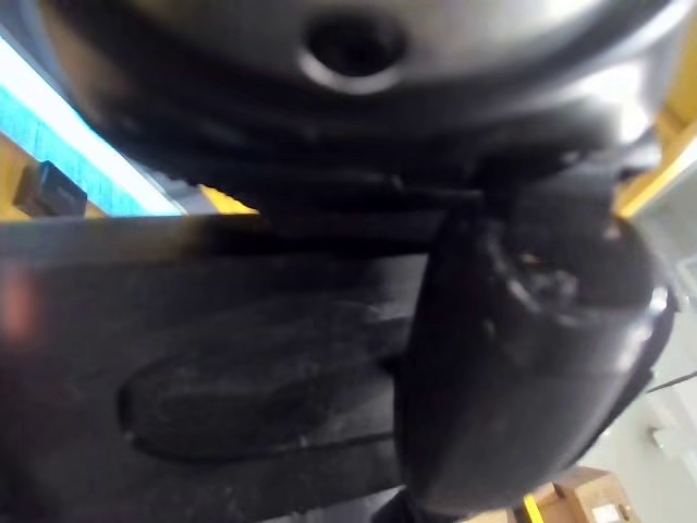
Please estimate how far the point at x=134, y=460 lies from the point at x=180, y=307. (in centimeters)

4.5 centimeters

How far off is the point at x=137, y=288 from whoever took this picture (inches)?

2.7 inches

